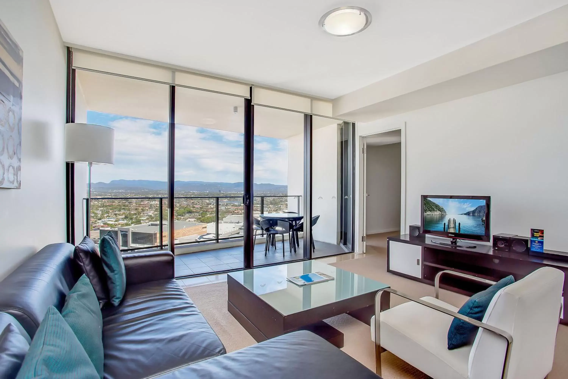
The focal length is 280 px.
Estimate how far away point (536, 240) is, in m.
2.820
